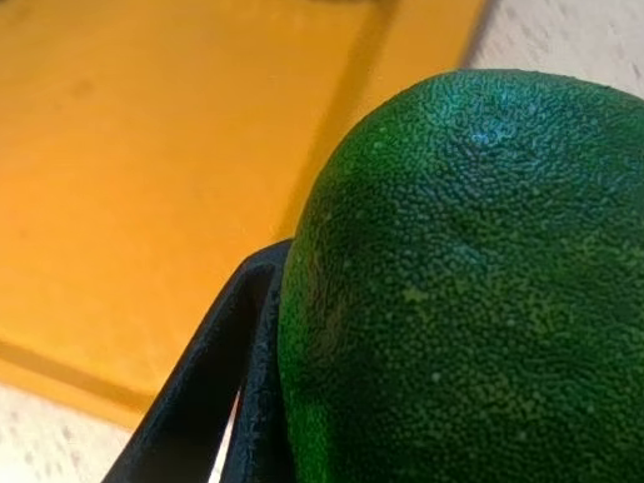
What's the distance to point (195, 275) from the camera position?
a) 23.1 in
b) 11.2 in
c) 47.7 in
b)
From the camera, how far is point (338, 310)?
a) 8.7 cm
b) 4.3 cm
a)
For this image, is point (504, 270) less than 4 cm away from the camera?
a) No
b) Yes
a)
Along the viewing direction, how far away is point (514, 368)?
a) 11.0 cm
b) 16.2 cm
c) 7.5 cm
c)
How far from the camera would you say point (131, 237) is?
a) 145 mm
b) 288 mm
b)
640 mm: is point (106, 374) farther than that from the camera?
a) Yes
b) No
b)
